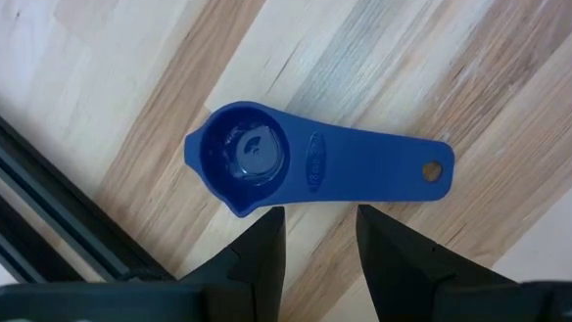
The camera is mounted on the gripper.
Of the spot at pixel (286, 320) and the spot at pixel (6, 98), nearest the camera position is the spot at pixel (286, 320).
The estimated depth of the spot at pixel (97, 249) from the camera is 19.9 cm.
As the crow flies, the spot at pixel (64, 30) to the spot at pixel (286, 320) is 24.0 cm.
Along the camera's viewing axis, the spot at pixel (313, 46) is 16.9 cm out.
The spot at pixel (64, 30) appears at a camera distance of 21.7 cm.
